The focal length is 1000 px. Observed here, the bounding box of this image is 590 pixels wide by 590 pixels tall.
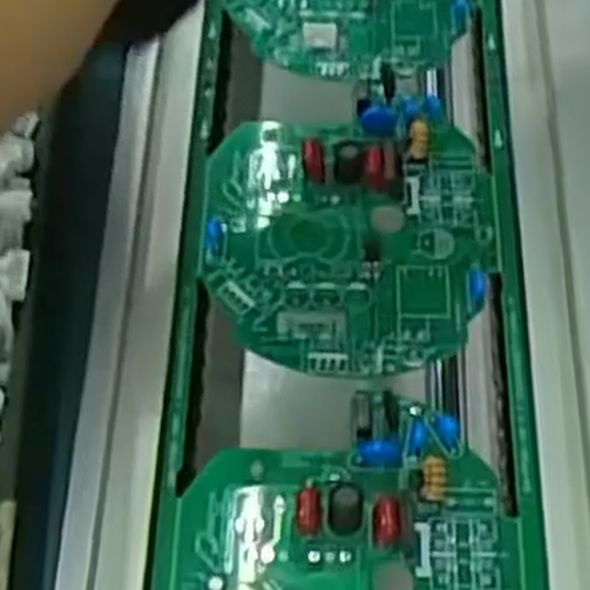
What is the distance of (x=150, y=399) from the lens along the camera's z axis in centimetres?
26.2

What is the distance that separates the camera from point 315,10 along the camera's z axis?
0.33m

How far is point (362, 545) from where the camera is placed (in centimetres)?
24.4

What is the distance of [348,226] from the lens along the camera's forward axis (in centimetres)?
29.1

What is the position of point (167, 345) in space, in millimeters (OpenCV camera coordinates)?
(-34, 14, 270)

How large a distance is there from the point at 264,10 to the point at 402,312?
0.12 m

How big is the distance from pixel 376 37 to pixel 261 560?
0.17 metres

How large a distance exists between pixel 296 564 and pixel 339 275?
8.2 centimetres

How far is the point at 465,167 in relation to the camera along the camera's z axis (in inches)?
11.83

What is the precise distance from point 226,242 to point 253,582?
0.10 meters

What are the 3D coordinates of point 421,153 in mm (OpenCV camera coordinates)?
(38, -42, 297)

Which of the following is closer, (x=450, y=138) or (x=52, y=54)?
(x=52, y=54)

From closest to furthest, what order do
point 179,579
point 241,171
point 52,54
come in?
point 52,54 → point 179,579 → point 241,171

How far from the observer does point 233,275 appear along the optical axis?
0.927 ft

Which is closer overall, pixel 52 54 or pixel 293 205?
pixel 52 54

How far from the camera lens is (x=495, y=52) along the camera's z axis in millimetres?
322

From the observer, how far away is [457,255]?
28.5cm

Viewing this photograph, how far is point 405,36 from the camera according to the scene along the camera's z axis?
0.32m

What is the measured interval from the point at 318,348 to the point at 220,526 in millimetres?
55

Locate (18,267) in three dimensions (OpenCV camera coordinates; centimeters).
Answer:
(-6.5, -0.6, 24.0)

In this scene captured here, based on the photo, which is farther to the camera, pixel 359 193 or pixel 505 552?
pixel 359 193

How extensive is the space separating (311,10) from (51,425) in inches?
6.56

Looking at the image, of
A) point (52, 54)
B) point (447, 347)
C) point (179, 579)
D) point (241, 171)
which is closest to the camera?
point (52, 54)
